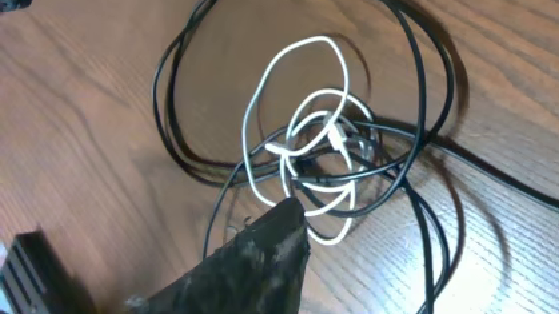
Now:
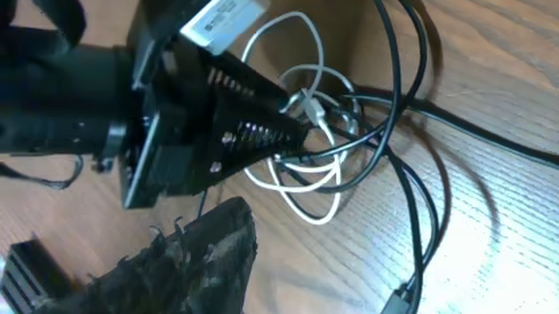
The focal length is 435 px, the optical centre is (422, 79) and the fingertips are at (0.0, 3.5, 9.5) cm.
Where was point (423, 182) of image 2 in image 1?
[437, 218]
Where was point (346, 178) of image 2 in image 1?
[359, 204]
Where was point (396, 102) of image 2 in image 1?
[419, 136]
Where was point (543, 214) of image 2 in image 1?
[556, 263]
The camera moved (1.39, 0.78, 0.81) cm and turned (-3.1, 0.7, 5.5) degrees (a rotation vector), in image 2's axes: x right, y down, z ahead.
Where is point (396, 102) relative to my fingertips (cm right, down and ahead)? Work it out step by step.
Same point in image 1: (419, 136)
Lens distortion: small
Corrected for the turn = (419, 136) rotated by (3.1, -0.7, -5.5) degrees = (418, 113)
Shift in x = 418 - 396 = 22 px
Pixels from centre = 418 - 422 = -4 px
Depth = (focal length * move right - pixels from centre * move ahead) / shift = (435 * 1.39 - (-4) * 0.81) / 22 = (604.65 - (-3.24)) / 22 = 607.89 / 22 = 27.6 cm
Right of the camera = (x - centre x) * depth / focal length = (396 - 422) * 27.6 / 435 = -1.6 cm
Down from the camera = (y - centre y) * depth / focal length = (102 - 79) * 27.6 / 435 = 1.5 cm
Offset = (right, down, depth) - fingertips = (-1.6, 1.5, 27.6) - (0.0, 3.5, 9.5) = (-1.6, -2.0, 18.1) cm
Between the fingers? no
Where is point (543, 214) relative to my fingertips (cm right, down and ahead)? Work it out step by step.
Same point in image 1: (556, 263)
Lens distortion: small
Corrected for the turn = (556, 263) rotated by (3.1, -0.7, -5.5) degrees = (563, 222)
Shift in x = 563 - 543 = 20 px
Pixels from centre = 563 - 422 = 141 px
Depth = (focal length * move right - pixels from centre * move ahead) / shift = (435 * 1.39 - 141 * 0.81) / 20 = (604.65 - 114.21) / 20 = 490.44 / 20 = 24.5 cm
Right of the camera = (x - centre x) * depth / focal length = (543 - 422) * 24.5 / 435 = 6.8 cm
Down from the camera = (y - centre y) * depth / focal length = (214 - 79) * 24.5 / 435 = 7.6 cm
Offset = (right, down, depth) - fingertips = (6.8, 7.6, 24.5) - (0.0, 3.5, 9.5) = (6.8, 4.1, 15.0) cm
Between the fingers? no
